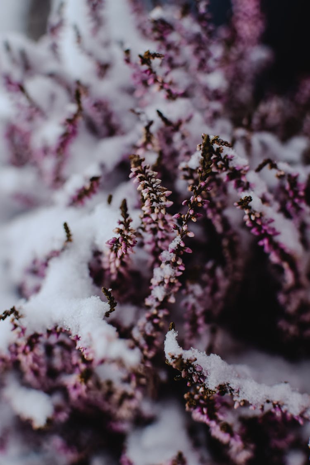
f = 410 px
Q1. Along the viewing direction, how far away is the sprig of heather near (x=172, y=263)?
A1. about 0.159 m

